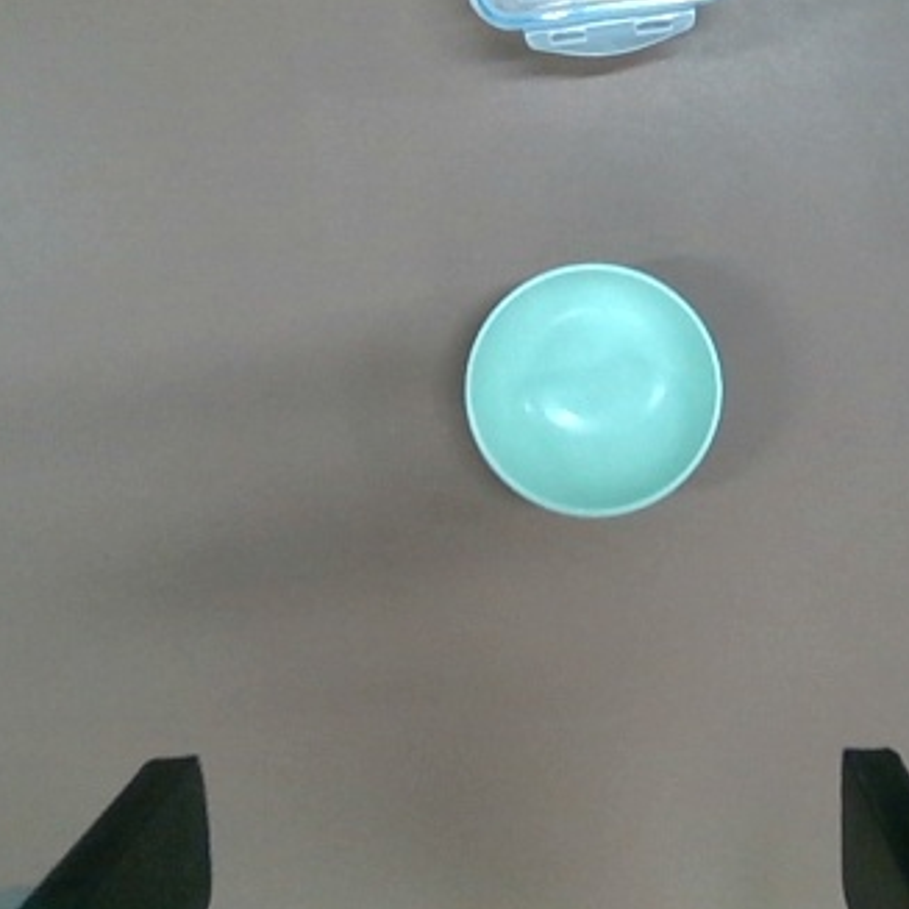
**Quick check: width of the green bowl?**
around 14.0 cm

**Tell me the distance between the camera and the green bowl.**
around 61.0 cm

